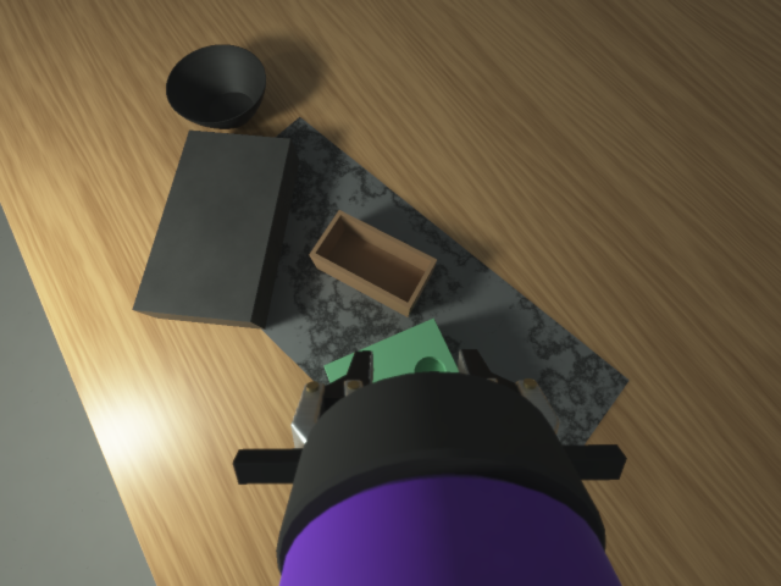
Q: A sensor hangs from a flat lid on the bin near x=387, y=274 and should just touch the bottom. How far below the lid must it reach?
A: ~37mm
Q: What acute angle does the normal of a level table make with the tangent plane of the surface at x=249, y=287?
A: ~90°
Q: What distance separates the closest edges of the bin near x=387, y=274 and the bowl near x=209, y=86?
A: ~173mm
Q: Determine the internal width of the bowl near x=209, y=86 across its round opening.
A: ~121mm
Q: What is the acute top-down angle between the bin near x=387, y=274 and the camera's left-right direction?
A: ~29°
